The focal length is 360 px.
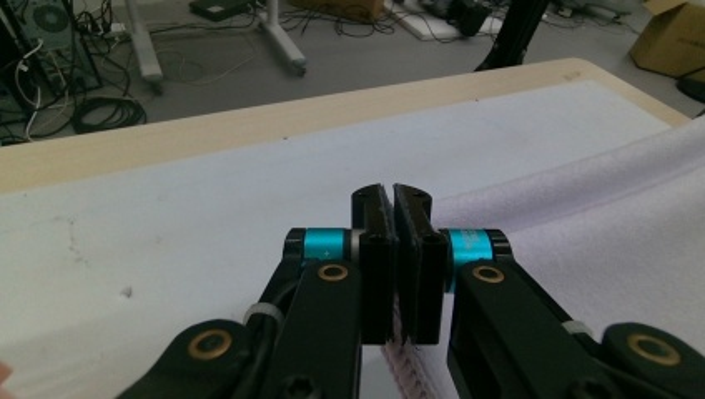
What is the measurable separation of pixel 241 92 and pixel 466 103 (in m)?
1.263

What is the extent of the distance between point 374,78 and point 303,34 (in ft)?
1.695

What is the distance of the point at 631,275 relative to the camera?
0.222 meters

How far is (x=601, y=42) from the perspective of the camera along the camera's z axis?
7.844 feet

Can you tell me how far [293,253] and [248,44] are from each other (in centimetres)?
186.1

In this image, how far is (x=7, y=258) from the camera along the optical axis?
184 mm

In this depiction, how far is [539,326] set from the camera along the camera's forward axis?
2.23 inches

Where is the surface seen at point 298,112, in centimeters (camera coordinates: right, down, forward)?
(-4.9, -7.8, 32.3)

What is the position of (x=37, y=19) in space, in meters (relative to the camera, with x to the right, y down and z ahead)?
(-0.949, -0.543, 1.081)

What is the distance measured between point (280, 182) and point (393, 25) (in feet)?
6.996

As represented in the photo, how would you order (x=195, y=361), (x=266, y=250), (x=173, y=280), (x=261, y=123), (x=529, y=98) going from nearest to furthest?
(x=195, y=361), (x=173, y=280), (x=266, y=250), (x=261, y=123), (x=529, y=98)

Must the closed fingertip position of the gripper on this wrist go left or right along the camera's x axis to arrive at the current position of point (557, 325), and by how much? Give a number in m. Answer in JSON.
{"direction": "right", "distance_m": 0.023}

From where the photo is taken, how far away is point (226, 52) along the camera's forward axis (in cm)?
163.0

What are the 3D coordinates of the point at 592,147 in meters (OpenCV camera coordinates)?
(0.224, -0.049, 0.334)

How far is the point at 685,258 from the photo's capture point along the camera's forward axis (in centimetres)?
23.6

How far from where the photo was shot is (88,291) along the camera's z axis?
0.178 m

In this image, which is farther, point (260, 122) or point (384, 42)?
point (384, 42)

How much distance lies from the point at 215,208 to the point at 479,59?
2.061 metres

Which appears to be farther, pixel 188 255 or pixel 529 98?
pixel 529 98

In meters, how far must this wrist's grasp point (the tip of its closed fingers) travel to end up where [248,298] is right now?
0.108

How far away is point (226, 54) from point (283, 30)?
285 mm

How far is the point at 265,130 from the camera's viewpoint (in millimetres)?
294

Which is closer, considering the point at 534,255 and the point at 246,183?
the point at 534,255

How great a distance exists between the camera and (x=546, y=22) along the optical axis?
2516 millimetres

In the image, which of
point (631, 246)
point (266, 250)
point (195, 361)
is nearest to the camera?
point (195, 361)

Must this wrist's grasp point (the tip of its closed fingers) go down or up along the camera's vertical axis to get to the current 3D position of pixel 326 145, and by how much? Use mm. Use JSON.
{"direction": "up", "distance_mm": 49}

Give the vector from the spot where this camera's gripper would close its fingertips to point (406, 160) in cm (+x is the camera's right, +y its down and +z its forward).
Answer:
(3.2, -3.8, 16.8)
